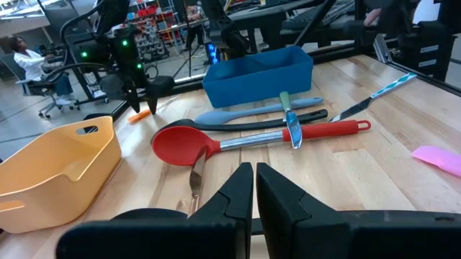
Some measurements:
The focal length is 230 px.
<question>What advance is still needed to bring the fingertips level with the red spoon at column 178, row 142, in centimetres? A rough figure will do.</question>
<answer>~26 cm.</answer>
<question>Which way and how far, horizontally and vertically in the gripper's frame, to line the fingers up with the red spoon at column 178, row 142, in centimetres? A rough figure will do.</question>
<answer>Left by 10 cm / down by 9 cm.</answer>
